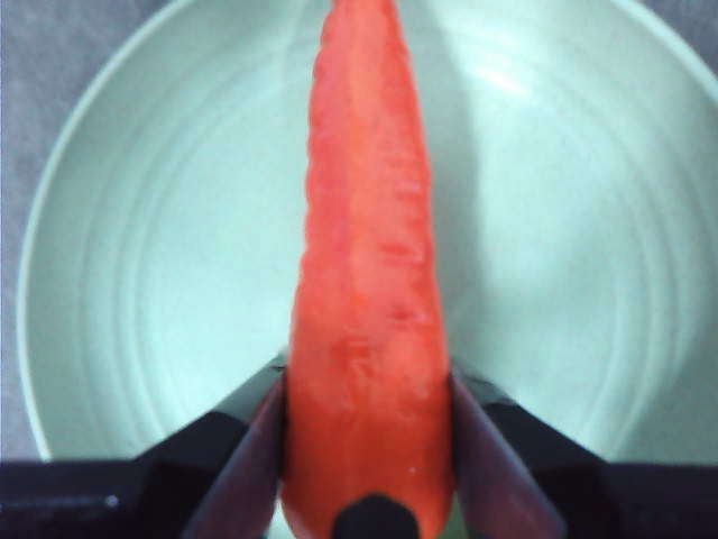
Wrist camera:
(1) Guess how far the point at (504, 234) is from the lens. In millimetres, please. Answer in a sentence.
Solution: The point at (504, 234) sits about 143 millimeters away.
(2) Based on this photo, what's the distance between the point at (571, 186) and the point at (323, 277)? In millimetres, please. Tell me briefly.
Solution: Close to 76 millimeters.
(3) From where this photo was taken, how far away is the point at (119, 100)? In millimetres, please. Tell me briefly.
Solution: Estimated at 152 millimeters.
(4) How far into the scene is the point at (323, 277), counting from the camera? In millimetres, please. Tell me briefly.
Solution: Maybe 109 millimeters.
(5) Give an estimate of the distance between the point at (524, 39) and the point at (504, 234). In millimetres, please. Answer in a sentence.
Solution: It comes to 52 millimeters.
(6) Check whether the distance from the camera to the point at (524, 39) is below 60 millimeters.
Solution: no
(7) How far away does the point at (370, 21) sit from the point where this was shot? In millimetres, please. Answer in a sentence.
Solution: That's 119 millimeters.
